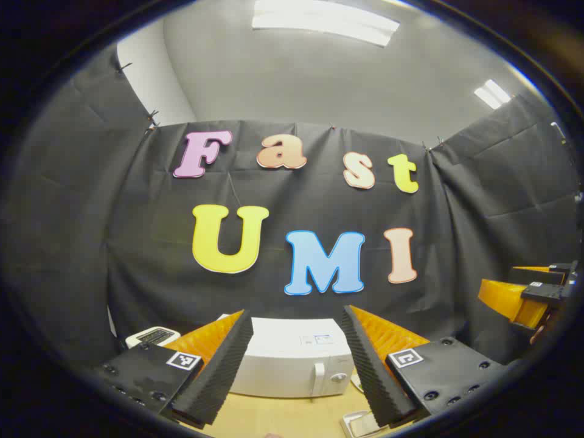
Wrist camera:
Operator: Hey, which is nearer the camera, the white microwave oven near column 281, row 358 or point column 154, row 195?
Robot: white microwave oven near column 281, row 358
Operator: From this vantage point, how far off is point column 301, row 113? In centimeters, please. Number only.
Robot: 218.0
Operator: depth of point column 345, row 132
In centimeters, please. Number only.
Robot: 109.6
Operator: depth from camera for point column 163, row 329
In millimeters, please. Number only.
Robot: 518
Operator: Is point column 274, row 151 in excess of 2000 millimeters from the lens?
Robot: No
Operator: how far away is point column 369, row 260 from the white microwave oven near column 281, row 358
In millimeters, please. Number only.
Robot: 612
